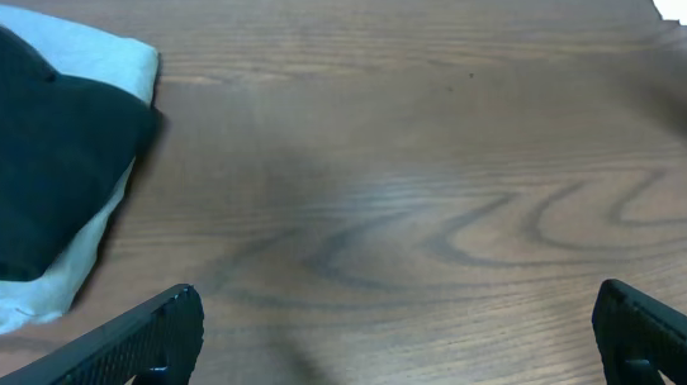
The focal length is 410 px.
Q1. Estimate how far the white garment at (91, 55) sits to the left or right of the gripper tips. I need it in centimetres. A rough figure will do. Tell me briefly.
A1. About 27cm left.

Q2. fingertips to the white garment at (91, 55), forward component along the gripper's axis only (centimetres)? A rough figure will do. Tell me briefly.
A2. Still 31cm.

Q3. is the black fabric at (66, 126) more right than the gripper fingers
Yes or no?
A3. No.

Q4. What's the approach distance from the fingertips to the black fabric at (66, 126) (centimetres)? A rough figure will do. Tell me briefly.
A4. Around 22cm forward.

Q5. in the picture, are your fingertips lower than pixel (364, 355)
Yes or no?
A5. No.

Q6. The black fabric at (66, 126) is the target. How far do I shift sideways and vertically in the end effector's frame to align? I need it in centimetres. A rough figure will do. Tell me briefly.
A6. It's 25cm left and 4cm down.

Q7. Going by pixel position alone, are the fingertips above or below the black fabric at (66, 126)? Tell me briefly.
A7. In the shot, the fingertips are below the black fabric at (66, 126).

